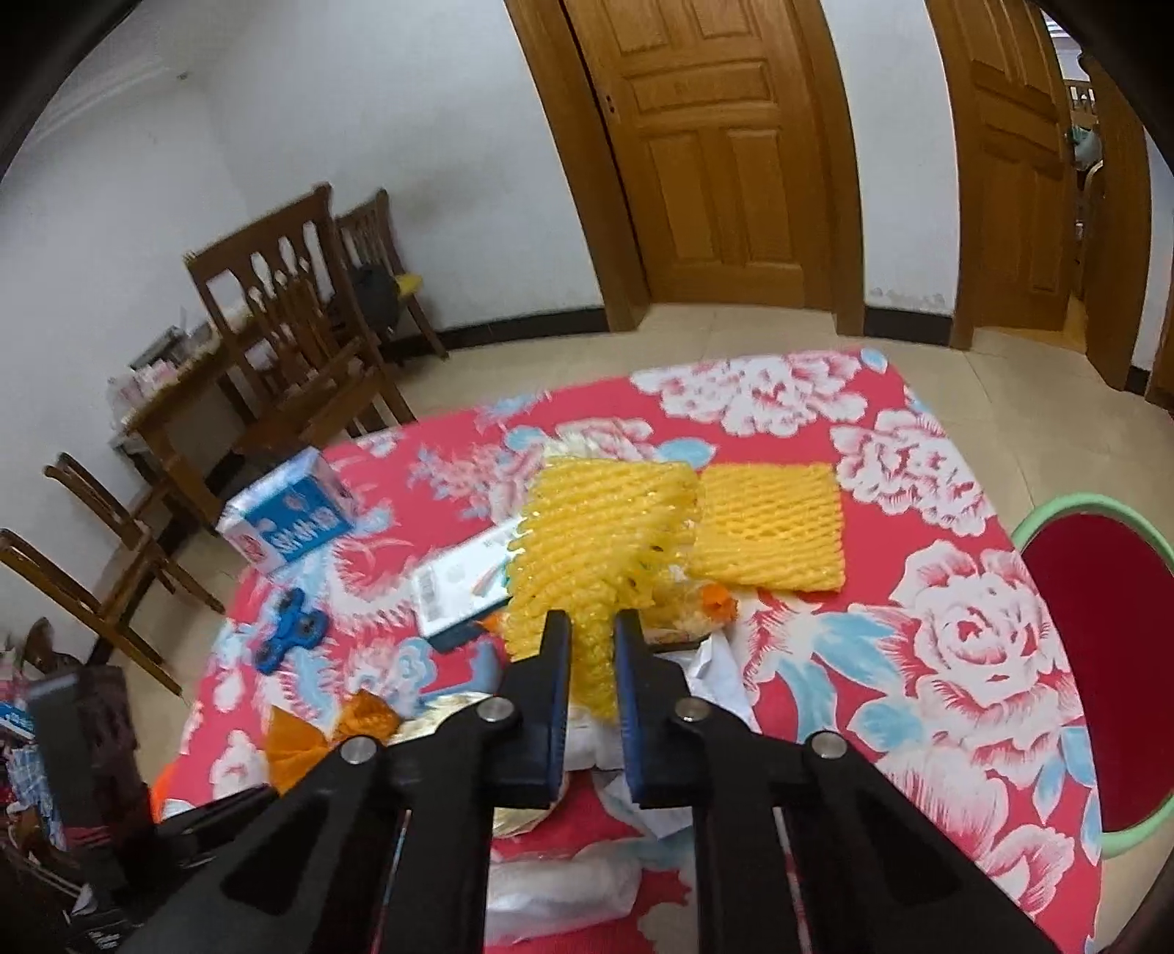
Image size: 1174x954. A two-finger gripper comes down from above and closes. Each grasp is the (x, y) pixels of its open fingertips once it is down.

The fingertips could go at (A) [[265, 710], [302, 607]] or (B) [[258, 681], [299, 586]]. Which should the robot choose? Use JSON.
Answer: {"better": "B", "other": "slips"}

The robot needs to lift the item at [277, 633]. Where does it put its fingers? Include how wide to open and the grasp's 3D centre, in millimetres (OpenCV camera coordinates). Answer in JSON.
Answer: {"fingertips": [[266, 684], [309, 585]], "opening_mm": 85, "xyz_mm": [-215, 87, 262]}

